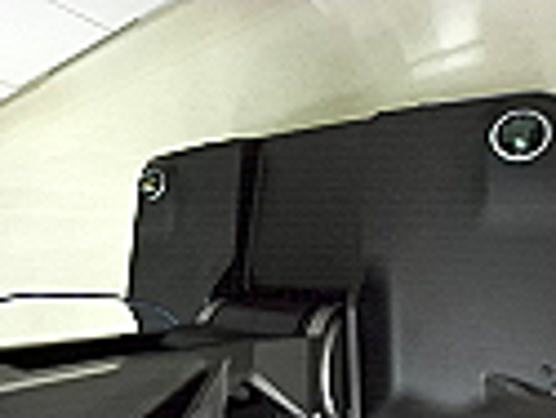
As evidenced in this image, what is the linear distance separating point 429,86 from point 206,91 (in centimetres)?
52.6

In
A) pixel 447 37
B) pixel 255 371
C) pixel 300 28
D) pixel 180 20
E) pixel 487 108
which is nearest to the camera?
pixel 255 371

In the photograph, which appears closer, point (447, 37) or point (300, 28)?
point (447, 37)

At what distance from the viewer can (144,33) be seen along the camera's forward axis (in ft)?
3.689

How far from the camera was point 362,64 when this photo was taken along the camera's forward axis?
799 millimetres

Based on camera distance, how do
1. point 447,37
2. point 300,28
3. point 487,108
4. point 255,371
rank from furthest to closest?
point 300,28 → point 447,37 → point 487,108 → point 255,371

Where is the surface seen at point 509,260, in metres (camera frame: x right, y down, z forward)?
(0.238, 0.053, 0.404)

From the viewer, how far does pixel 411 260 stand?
44.5cm

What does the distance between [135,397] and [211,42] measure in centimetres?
92.5

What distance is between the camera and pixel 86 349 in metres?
0.324

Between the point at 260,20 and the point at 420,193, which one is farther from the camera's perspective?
the point at 260,20

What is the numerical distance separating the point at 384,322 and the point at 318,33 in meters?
0.644

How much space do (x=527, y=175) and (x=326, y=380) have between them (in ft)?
0.954

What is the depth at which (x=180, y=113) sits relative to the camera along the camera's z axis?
3.394 feet

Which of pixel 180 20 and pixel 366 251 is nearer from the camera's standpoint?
pixel 366 251

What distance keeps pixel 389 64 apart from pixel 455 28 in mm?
129

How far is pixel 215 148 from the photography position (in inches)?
25.01

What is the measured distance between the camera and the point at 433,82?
2.392 ft

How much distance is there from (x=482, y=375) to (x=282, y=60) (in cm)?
72.6

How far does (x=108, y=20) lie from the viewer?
1.028 meters

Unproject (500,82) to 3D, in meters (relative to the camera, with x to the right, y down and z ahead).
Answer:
(0.380, -0.217, 0.671)

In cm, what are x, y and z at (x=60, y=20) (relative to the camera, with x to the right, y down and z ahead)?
(-53.8, -46.9, 101.3)

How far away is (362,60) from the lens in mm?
799
